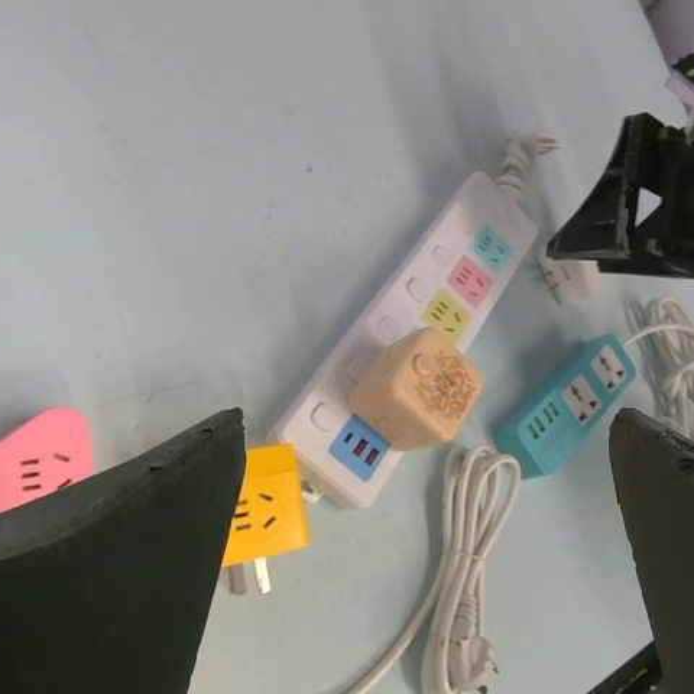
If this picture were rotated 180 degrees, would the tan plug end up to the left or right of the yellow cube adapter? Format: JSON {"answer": "left"}
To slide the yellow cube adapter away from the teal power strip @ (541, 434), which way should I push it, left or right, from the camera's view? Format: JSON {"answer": "left"}
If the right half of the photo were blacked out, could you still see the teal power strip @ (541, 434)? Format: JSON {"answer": "no"}
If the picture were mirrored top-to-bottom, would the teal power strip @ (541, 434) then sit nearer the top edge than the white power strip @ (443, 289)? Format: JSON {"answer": "yes"}
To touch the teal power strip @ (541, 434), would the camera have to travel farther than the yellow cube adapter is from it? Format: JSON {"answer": "yes"}
